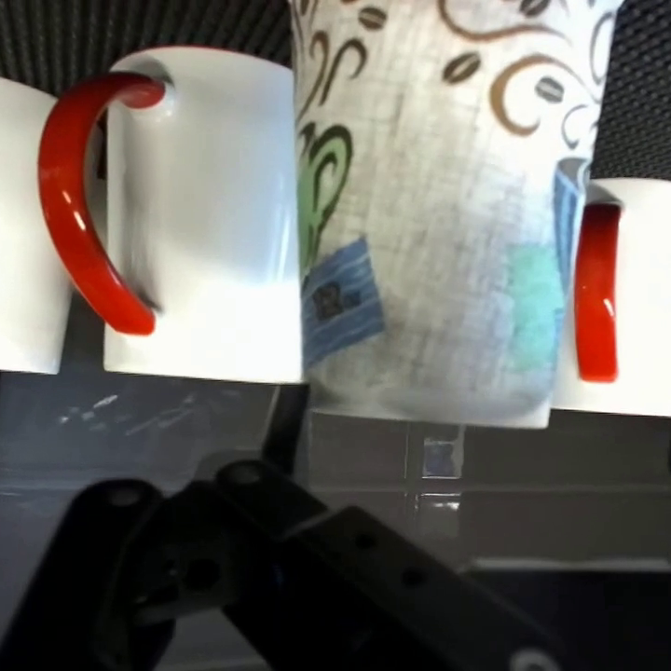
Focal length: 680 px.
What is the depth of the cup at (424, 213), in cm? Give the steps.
Real size ≈ 6.2 cm
Edges: (299, 213), (581, 213)
Apparent size = 581 - 299 = 282 px
Distance from the camera = focal length × real size / apparent size = 680 × 6.2 / 282 = 15.0 cm
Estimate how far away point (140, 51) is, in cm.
22.6
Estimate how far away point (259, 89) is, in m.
0.227
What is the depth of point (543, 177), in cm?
14.1
